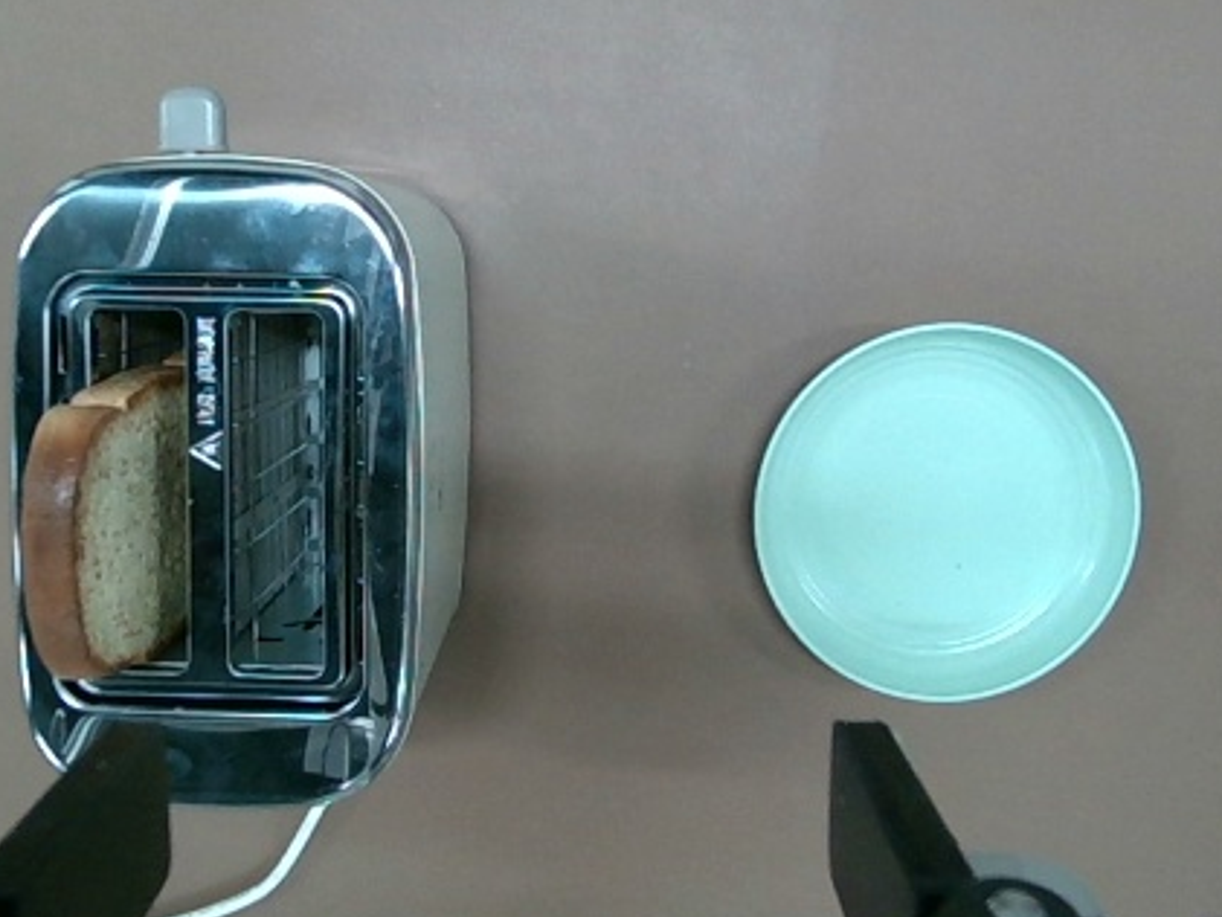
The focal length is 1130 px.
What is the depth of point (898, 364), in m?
0.58
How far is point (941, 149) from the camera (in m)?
0.58
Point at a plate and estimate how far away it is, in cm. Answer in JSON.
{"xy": [950, 480], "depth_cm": 58.7}
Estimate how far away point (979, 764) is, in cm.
60.5
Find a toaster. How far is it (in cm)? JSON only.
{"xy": [306, 291], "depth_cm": 40.8}
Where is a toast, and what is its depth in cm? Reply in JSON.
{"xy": [105, 532], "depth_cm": 38.8}
